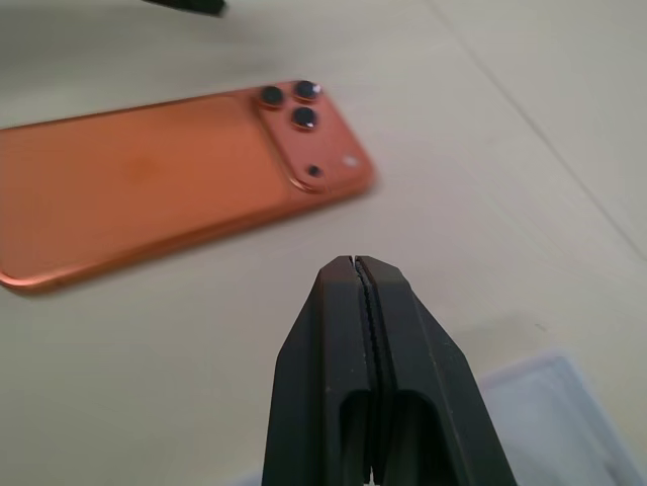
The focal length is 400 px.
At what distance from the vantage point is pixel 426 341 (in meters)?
0.066

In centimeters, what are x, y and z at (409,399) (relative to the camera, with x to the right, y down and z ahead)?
(1.3, 2.3, 5.8)

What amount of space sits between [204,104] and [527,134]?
227mm

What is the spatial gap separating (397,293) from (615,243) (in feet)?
0.802

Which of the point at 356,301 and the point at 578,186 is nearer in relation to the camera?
the point at 356,301

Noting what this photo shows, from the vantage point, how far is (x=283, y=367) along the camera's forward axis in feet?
0.218

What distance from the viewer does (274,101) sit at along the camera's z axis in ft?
0.780

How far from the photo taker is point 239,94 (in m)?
0.240

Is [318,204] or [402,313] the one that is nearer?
[402,313]

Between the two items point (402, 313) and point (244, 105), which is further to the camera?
point (244, 105)

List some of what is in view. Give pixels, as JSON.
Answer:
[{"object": "phone", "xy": [173, 173]}]

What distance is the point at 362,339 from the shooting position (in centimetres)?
6.5

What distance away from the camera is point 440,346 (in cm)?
6.8

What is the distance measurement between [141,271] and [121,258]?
0.011m

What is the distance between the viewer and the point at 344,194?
21.9cm

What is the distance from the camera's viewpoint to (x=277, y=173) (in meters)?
0.217

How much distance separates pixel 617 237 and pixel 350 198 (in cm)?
17.8

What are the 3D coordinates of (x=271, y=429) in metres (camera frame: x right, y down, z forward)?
(-0.007, 0.028, 0.058)
